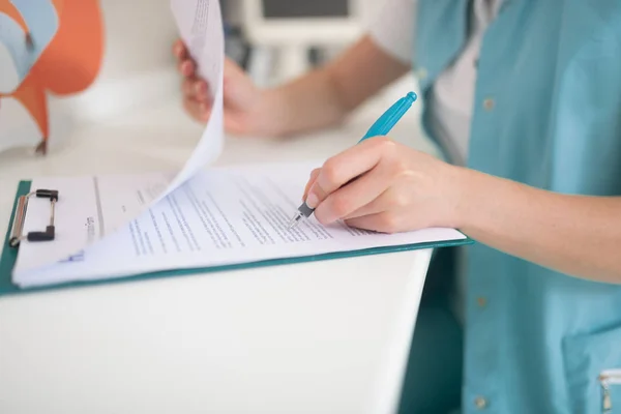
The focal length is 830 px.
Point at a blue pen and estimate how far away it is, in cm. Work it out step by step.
Pixel: (371, 132)
Edges: (289, 228), (413, 92)
Span in the image = √((413 - 289)² + (228 - 92)²) = 184 px
True span ≈ 12.7 cm
Depth = focal length × true span / span in the image = 830 × 12.7 / 184 = 57.3 cm
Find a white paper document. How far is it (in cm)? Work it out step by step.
Pixel: (206, 229)
Edges: (26, 244), (457, 232)
Span in the image = √((457 - 26)² + (244 - 232)²) = 431 px
True span ≈ 28.5 cm
Depth = focal length × true span / span in the image = 830 × 28.5 / 431 = 54.9 cm
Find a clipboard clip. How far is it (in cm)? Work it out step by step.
Pixel: (22, 218)
Edges: (17, 246), (50, 189)
Span in the image = √((50 - 17)² + (246 - 189)²) = 66 px
True span ≈ 4.3 cm
Depth = focal length × true span / span in the image = 830 × 4.3 / 66 = 54.1 cm
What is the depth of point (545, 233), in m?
0.588
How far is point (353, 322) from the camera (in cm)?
49.3
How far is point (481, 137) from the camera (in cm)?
71.2
